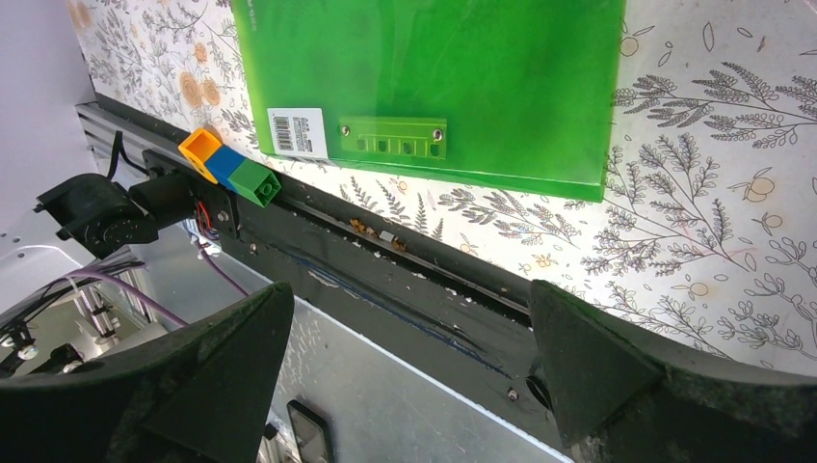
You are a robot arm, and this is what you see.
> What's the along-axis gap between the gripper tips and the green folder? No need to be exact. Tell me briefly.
Approx. 18 cm.
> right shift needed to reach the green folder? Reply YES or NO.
YES
